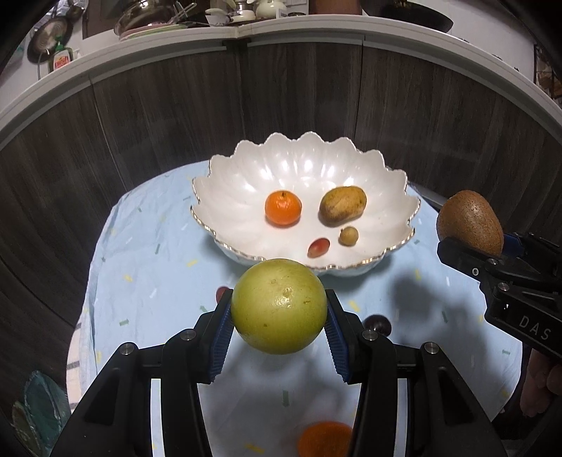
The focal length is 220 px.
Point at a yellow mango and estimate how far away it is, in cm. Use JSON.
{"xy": [342, 205], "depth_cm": 26.1}
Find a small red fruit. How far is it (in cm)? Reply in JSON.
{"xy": [319, 247], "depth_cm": 23.6}
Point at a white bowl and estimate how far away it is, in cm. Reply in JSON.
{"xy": [225, 197], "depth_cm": 28.9}
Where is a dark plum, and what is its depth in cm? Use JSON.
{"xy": [378, 323], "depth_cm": 16.8}
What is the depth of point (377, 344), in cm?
6.8
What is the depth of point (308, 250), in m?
0.240
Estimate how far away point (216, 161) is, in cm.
29.1
